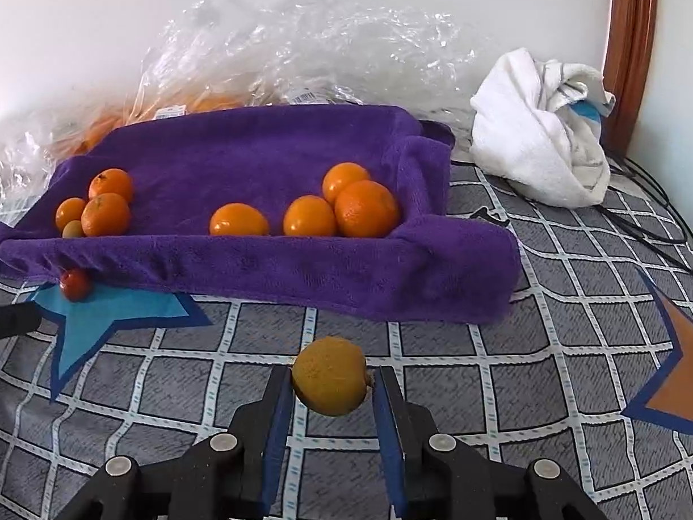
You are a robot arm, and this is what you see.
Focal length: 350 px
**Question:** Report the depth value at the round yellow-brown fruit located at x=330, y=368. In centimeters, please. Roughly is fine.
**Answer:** 11 cm

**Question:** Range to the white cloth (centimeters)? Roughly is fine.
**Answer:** 22 cm

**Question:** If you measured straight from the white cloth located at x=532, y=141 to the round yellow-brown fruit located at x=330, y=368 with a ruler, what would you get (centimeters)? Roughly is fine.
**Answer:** 23 cm

